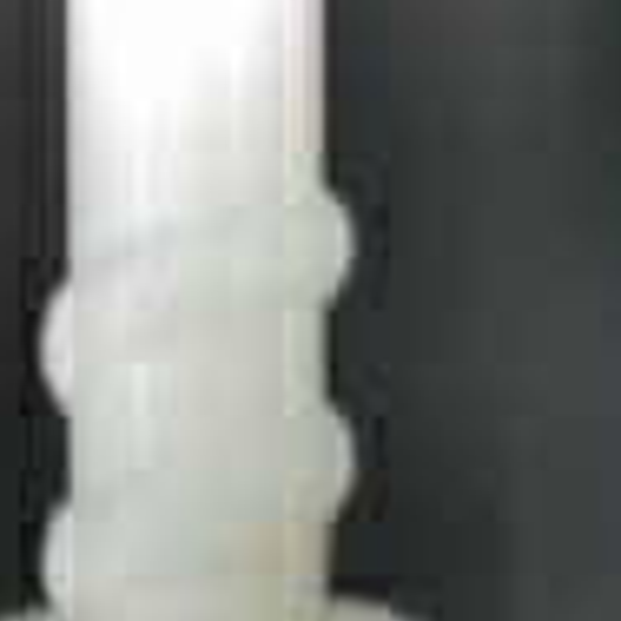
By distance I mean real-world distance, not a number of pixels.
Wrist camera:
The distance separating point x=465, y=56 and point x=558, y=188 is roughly 1.1cm.
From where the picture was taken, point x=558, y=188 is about 10.4cm away.
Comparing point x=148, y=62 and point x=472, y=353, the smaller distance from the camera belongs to point x=148, y=62.
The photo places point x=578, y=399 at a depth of 10.5cm.
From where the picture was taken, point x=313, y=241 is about 7.8cm away.
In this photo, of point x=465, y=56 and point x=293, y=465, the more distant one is point x=465, y=56.
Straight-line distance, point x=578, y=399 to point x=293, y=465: 4.1cm.
